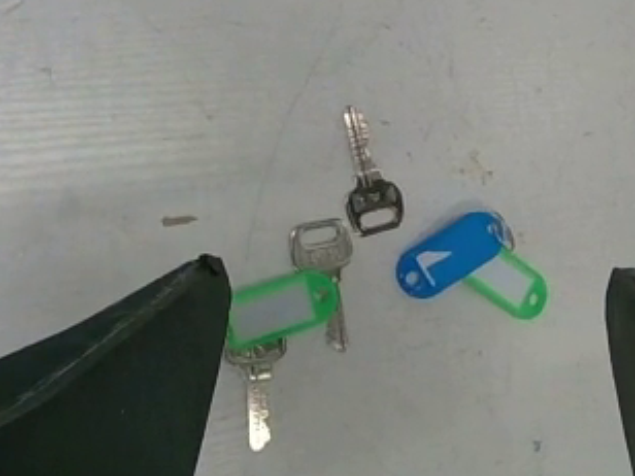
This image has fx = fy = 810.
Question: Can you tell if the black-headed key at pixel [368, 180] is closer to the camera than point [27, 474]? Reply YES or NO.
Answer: NO

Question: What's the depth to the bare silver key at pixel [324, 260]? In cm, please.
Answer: 32.7

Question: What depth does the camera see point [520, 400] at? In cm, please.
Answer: 35.5

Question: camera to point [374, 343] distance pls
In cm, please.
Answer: 33.5

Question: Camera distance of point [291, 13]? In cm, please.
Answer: 31.9

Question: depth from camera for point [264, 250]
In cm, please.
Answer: 32.1

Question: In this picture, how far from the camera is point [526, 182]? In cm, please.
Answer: 35.0

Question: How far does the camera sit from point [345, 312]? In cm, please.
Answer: 33.1

